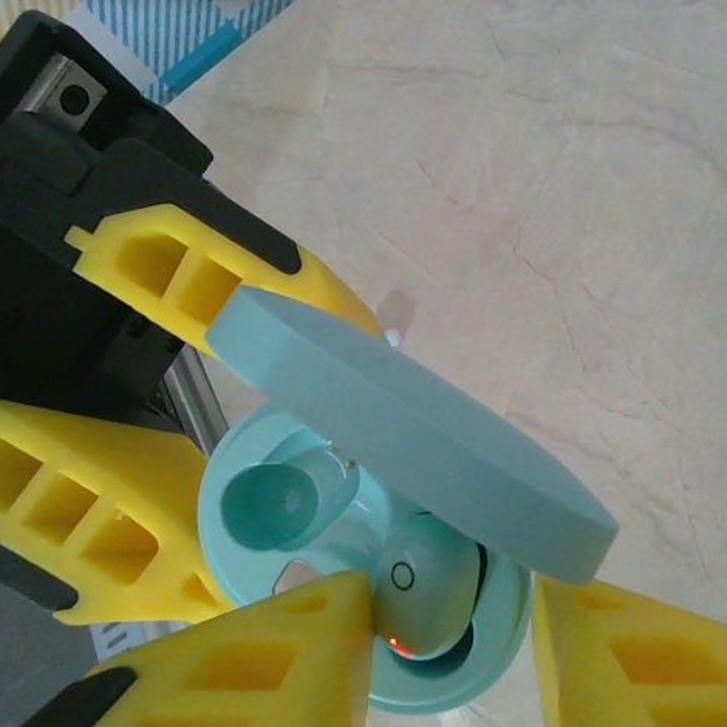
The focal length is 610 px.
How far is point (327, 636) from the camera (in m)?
0.07
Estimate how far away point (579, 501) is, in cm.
7.0
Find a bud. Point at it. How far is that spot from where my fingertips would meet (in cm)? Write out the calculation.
Where the fingertips would meet: pixel (451, 602), depth ≈ 9.3 cm
Bud: pixel (426, 596), depth ≈ 8.6 cm
Ahead = object depth − fingertip depth = 8.6 − 9.3 = -0.7 cm
Right of the fingertips ≈ -0.4 cm
Down from the fingertips ≈ -0.3 cm
Total distance = √(ahead² + right² + down²) = √((-0.7)² + (-0.4)² + (-0.3)²) = 0.9 cm
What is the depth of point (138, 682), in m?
0.06
